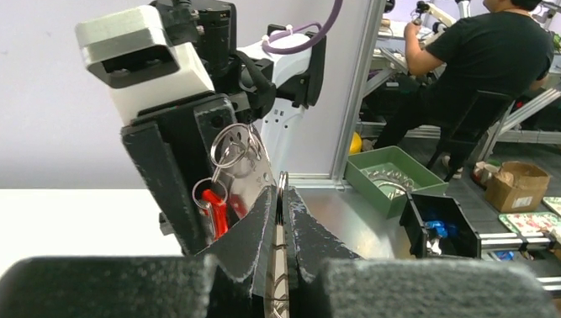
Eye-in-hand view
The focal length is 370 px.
The surface at (543, 128) and the surface at (383, 117): which one is nearer to the camera? surface at (383, 117)
What is the depth separation between the surface at (296, 75) and the surface at (469, 29), the farther of the two (cm)? 99
How far back is the surface at (510, 206) relative to the surface at (513, 94), as seen by the camera (cm)? 75
